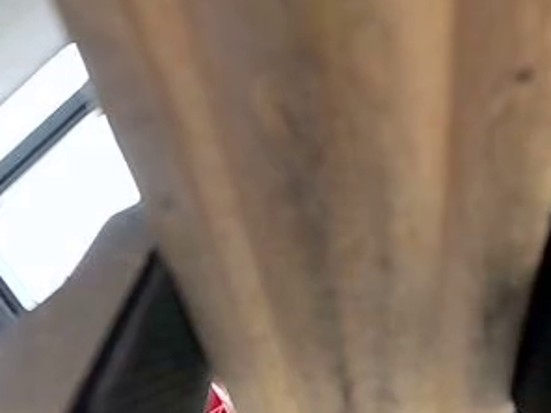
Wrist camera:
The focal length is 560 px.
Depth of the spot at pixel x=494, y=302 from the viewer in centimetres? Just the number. 6.8
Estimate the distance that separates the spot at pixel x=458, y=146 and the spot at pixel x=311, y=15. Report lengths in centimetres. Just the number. 2.1
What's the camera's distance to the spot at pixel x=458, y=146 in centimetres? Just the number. 5.8
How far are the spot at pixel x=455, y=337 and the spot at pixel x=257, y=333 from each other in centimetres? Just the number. 2.5
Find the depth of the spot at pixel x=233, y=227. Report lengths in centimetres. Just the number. 6.5
